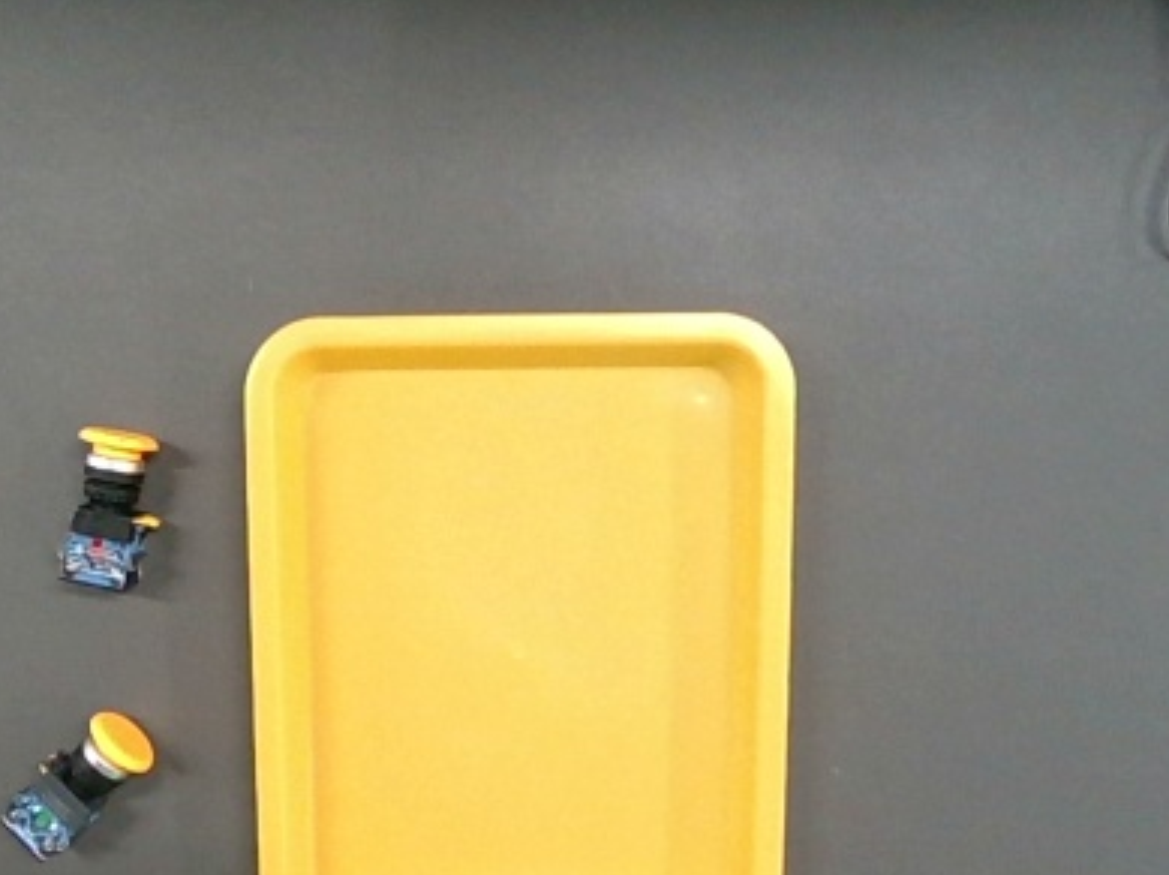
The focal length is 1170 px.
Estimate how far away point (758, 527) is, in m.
0.569
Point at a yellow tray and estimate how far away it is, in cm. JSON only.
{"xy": [518, 518], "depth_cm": 59.4}
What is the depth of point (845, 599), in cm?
59.3
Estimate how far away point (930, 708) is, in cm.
59.7
